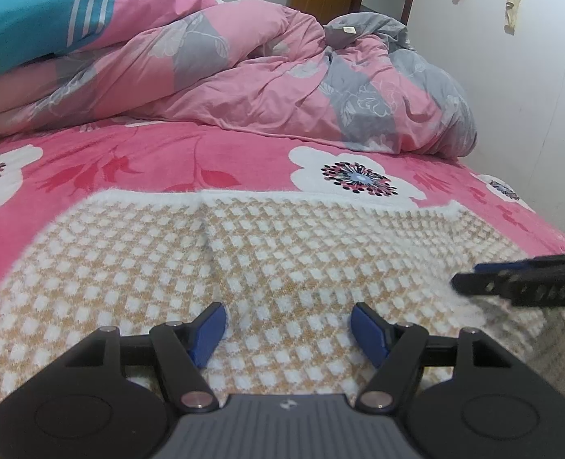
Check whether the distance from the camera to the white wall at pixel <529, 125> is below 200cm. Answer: yes
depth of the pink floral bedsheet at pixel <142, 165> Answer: I'd say 36.6cm.
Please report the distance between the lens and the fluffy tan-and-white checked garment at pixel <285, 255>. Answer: Roughly 17.2cm from the viewpoint.
